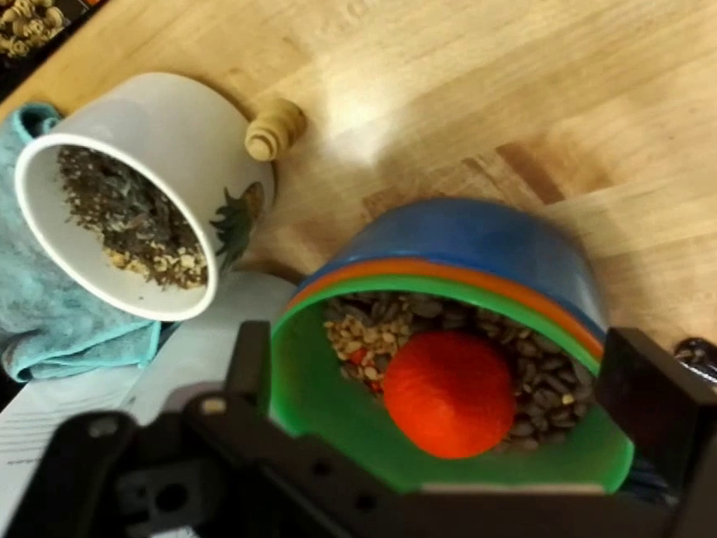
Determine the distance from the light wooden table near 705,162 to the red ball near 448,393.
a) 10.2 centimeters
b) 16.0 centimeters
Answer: a)
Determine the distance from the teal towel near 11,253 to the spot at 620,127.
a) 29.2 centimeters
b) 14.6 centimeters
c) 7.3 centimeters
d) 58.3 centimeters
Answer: a)
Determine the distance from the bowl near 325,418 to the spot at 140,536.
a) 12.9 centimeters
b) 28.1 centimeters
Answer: a)
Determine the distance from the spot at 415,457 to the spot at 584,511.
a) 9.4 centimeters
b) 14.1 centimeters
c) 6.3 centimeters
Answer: b)
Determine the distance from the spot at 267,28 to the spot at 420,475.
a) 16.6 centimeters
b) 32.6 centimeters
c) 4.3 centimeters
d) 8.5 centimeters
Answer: a)
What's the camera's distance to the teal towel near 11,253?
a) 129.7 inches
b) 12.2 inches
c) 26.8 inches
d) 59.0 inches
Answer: b)
